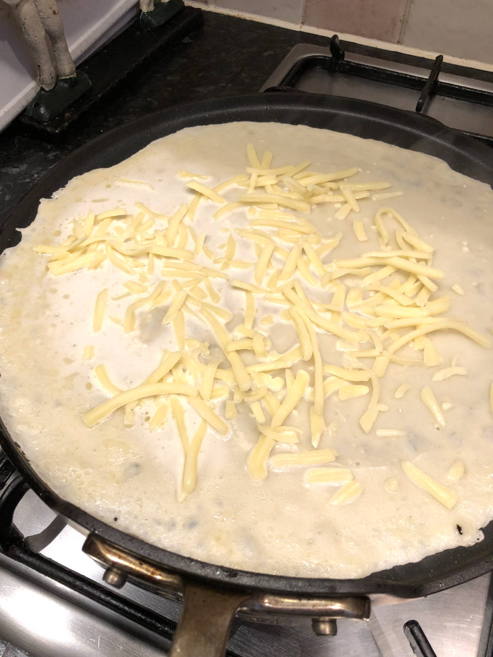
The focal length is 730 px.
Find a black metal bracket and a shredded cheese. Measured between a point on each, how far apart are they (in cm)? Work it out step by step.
Black metal bracket: pixel (430, 83), depth ~ 51.9 cm
Shredded cheese: pixel (133, 397), depth ~ 35.2 cm
Gap in the image plane ~ 27.6 cm
Depth gap = 51.9 - 35.2 = 16.7 cm
Straight-line distance = sqrt(gap in the image plane**2 + depth gap**2) = sqrt(27.6**2 + 16.7**2) = 32.3 cm
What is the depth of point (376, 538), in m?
0.33
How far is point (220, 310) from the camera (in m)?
0.39
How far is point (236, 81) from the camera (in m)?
0.59
